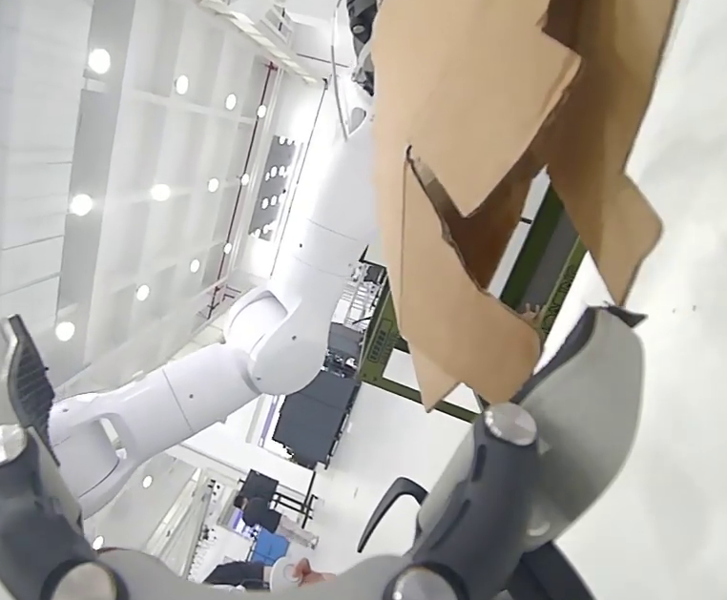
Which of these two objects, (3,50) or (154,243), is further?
(154,243)

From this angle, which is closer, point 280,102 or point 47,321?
point 47,321

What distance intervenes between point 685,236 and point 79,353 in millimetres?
5487

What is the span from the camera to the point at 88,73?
3802 mm

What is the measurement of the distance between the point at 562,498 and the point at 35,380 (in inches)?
4.29

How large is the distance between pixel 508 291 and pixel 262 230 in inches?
229.32

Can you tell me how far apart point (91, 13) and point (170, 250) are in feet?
9.161

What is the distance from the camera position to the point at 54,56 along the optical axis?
3352 mm

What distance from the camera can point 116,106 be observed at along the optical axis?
404.7cm

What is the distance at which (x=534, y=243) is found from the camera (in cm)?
120.3

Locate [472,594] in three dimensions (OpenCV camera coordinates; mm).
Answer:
(15, 40, 65)

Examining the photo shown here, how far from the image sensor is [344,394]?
4287 millimetres

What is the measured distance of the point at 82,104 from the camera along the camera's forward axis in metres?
3.865

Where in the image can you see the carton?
[491, 90]

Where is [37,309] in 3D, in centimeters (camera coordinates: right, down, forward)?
(-316.5, 9.3, 394.6)

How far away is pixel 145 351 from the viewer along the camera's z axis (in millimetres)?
5734

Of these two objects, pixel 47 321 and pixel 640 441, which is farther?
pixel 47 321

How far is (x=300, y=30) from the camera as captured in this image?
5.528 m
